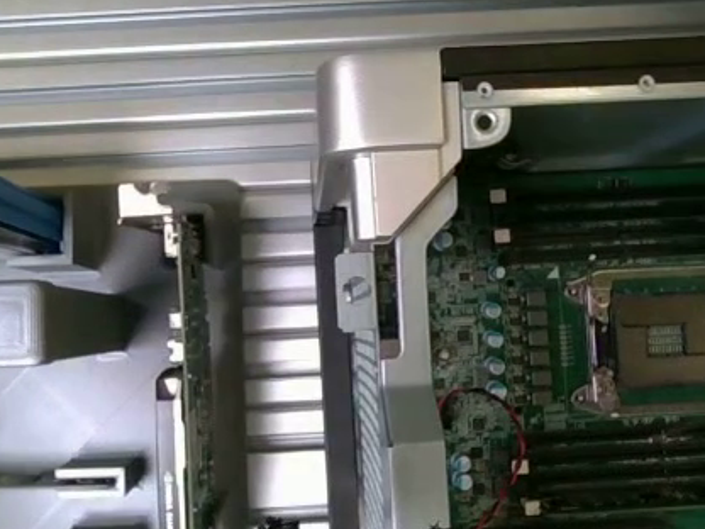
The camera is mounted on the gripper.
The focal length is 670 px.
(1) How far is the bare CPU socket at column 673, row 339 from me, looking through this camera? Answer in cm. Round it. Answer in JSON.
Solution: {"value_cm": 36}
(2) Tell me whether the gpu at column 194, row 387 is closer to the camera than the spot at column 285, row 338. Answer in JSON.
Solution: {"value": true}
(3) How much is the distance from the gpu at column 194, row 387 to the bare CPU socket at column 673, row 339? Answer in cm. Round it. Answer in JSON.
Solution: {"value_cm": 25}
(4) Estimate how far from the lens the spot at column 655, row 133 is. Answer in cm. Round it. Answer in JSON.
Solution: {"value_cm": 29}
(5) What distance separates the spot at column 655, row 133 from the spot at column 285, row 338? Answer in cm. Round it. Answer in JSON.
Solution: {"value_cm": 20}
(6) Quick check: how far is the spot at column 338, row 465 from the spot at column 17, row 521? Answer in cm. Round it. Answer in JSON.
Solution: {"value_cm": 18}
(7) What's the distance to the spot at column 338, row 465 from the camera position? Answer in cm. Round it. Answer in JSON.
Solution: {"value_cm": 34}
